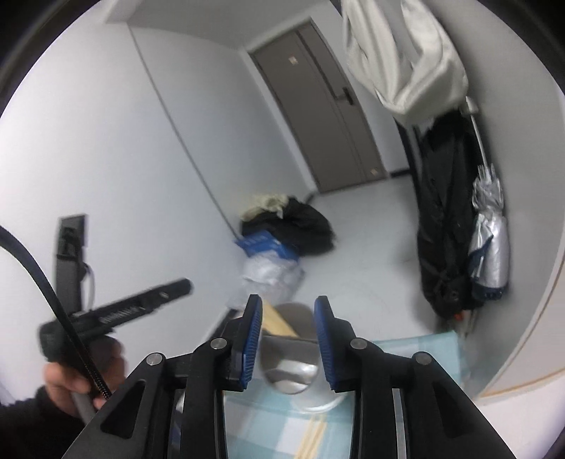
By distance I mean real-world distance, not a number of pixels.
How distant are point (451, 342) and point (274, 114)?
255.7 cm

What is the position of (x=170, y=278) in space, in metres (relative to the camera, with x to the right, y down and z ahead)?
(-0.617, 0.173, 1.014)

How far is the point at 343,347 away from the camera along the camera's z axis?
0.257ft

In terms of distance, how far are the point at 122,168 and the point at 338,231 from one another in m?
1.531

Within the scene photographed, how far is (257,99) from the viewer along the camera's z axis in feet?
6.349

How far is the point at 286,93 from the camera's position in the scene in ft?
6.568

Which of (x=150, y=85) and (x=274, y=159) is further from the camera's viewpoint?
(x=274, y=159)

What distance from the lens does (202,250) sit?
3.984 ft

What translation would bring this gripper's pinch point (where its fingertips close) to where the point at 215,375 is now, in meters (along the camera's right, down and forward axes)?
(-0.027, 0.009, -0.065)

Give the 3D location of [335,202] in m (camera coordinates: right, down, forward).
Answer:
(0.496, -0.458, 2.242)

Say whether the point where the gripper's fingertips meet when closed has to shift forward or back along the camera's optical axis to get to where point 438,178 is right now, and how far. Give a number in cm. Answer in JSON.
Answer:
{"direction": "forward", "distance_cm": 15.0}

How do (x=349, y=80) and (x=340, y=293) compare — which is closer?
(x=340, y=293)

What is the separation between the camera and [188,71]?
117.4cm

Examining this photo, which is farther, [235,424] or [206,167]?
[206,167]

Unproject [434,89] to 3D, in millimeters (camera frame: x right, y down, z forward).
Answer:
(197, -211, 186)

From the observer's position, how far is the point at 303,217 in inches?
53.46

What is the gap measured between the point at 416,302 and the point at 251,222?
1068 mm

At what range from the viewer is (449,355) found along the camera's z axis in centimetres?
25.3

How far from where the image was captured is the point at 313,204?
2454 mm

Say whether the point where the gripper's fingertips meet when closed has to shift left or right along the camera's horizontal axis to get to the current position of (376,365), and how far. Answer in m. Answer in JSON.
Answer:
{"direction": "right", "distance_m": 0.030}

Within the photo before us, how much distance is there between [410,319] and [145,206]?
1.363m

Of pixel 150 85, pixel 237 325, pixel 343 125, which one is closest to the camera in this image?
pixel 237 325

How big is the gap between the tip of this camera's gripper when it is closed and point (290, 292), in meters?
1.131

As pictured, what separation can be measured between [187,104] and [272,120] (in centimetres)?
112.4

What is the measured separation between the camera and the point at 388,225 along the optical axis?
143.3 centimetres

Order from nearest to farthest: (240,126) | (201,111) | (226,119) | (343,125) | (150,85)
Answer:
(150,85) → (201,111) → (226,119) → (240,126) → (343,125)

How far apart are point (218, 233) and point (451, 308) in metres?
1.281
